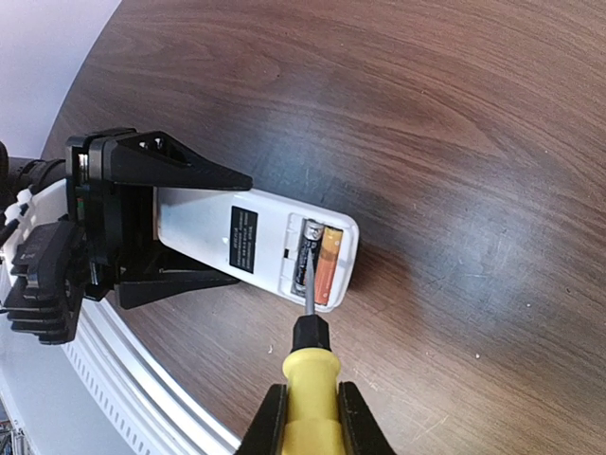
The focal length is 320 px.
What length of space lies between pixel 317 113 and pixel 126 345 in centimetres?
27.9

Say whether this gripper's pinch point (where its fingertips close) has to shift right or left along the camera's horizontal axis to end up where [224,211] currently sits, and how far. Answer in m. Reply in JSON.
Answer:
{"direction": "left", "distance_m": 0.047}

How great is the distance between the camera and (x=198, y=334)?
237 mm

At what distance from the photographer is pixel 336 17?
230 mm

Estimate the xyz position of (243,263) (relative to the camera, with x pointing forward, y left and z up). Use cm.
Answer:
(17.8, 3.6, -2.1)

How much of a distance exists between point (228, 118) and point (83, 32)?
0.437 m

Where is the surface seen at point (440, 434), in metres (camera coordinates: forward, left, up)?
(0.161, -0.084, -0.131)

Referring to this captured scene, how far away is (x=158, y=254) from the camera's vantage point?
19.9cm

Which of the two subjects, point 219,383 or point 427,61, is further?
point 219,383

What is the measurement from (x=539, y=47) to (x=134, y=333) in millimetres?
418

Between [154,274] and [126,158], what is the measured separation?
0.073 metres

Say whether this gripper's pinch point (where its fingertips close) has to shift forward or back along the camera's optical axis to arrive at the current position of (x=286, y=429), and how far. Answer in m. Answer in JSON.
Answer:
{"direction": "back", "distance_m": 0.026}

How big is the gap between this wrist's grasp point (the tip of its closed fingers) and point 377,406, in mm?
114

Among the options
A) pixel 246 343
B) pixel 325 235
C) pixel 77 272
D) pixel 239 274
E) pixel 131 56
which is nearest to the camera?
pixel 77 272

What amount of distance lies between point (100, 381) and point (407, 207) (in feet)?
1.182

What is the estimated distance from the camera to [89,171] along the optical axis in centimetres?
13.7

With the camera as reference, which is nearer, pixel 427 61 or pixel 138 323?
pixel 427 61

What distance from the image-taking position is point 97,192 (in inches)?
5.61

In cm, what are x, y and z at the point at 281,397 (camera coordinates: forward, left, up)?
(7.8, 0.7, -4.7)

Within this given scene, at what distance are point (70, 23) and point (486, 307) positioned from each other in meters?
0.691

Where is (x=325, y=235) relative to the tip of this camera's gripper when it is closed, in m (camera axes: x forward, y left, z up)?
(0.067, -0.007, 0.050)

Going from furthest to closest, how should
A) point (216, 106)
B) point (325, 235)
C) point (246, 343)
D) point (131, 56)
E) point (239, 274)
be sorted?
point (131, 56) > point (216, 106) > point (246, 343) > point (239, 274) > point (325, 235)

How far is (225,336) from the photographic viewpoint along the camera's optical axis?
0.743 ft

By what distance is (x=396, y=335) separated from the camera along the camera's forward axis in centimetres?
18.2

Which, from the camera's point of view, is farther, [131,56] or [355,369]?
[131,56]

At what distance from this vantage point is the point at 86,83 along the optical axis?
1.283 ft

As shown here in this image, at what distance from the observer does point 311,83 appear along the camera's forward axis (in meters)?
0.228
